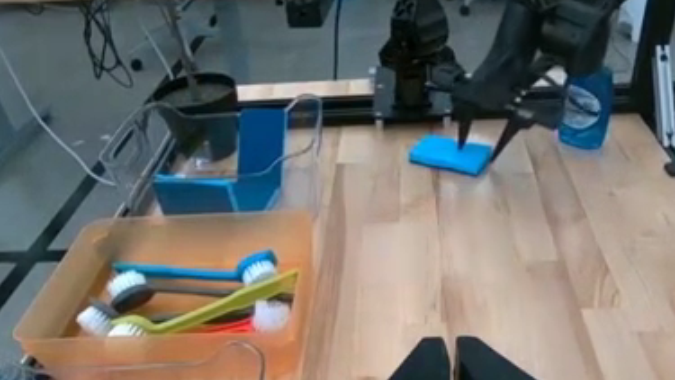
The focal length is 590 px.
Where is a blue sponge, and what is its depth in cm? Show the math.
Location: (434, 153)
Opposite edges: (413, 147), (489, 162)
Span in the image = sqrt((489 - 413)**2 + (162 - 147)**2) = 77 px
Actual span ~ 11.2 cm
Depth = focal length * actual span / span in the image = 590 * 11.2 / 77 = 85.8 cm
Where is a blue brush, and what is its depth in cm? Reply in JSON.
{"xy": [258, 263], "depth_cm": 62.5}
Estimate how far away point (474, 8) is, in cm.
412.0
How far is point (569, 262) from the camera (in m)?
0.659
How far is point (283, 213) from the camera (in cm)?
65.5
